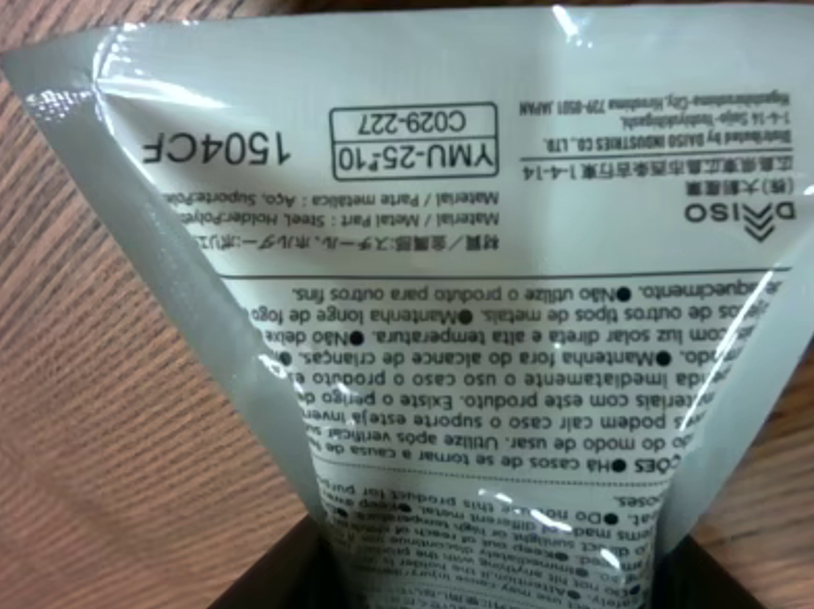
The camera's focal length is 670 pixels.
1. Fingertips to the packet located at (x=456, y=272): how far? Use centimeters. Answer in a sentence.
The packet located at (x=456, y=272) is located 4.6 cm from the end effector's fingertips.
